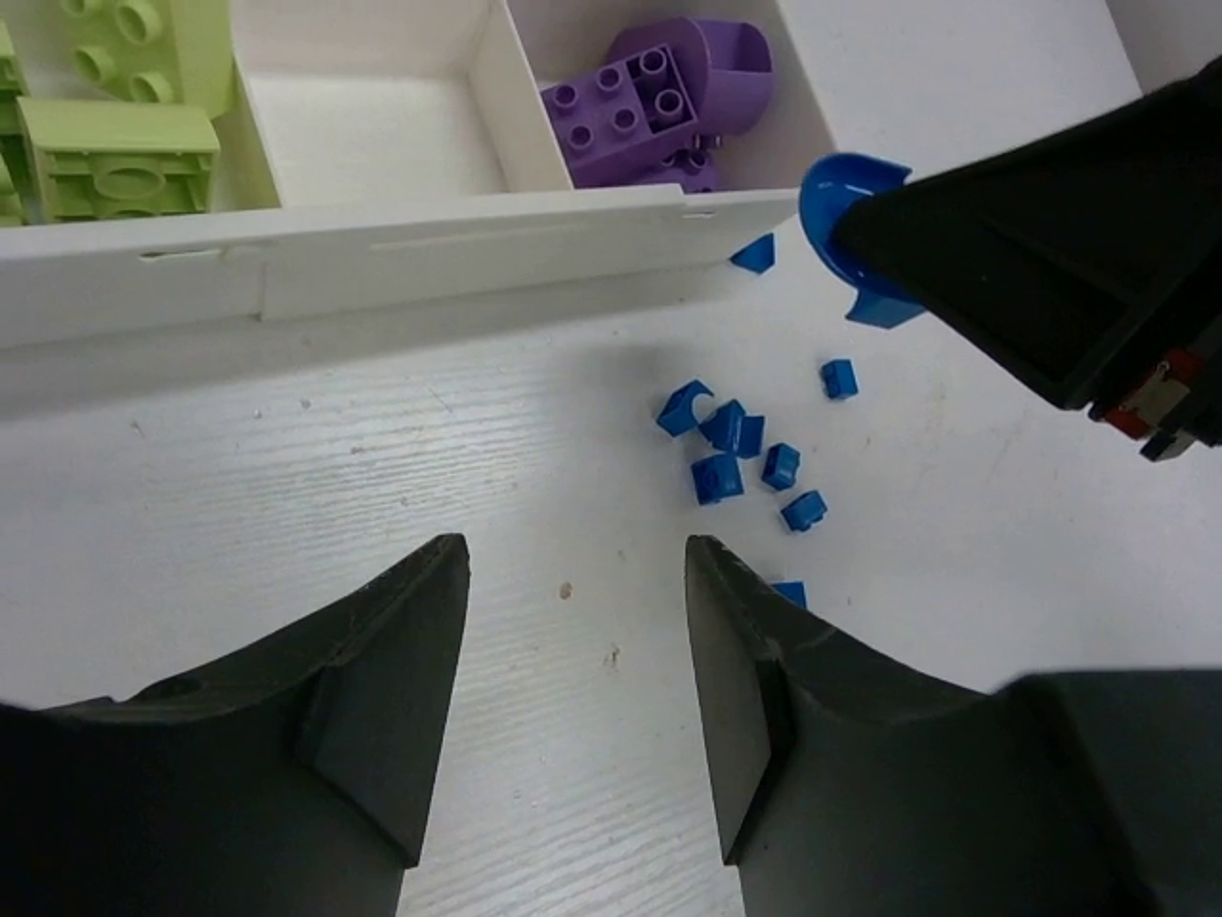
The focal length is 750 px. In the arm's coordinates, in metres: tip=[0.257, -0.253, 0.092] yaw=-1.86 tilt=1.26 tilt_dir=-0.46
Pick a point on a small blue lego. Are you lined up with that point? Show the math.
Small blue lego: pixel (715, 476)
Spot straight below the gripper: (462, 609)
Gap right in the image ≈ 0.085 m
Gap up in the image ≈ 0.050 m
Image right, in the arm's axes = (cos(yaw), sin(yaw)) = (cos(-1.86), sin(-1.86)) = (-0.285, -0.958)
Image up, in the arm's axes = (-sin(yaw), cos(yaw)) = (0.958, -0.285)
Move = gap right × image right + gap up × image up = 0.085 × (-0.285, -0.958) + 0.050 × (0.958, -0.285) = (0.024, -0.096) m
Target = tip + move = (0.257, -0.253) + (0.024, -0.096) = (0.281, -0.349) m
Distance to move = √(0.024² + (-0.096)²) = 0.099 m
Lined up (within 0.02 m)? 0.099 ≥ 0.02, so no
